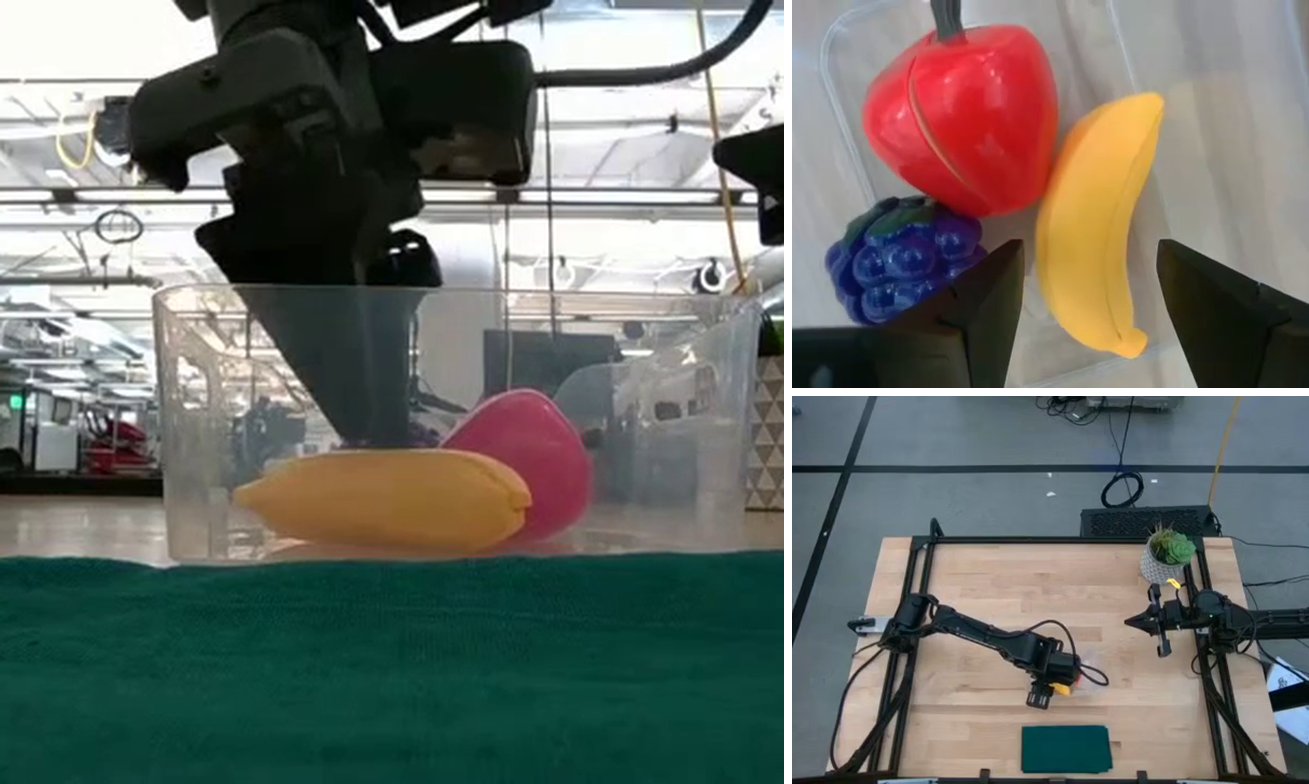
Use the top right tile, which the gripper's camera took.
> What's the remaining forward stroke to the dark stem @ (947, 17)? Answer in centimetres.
1.1 centimetres
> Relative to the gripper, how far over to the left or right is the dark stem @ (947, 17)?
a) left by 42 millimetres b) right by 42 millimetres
a)
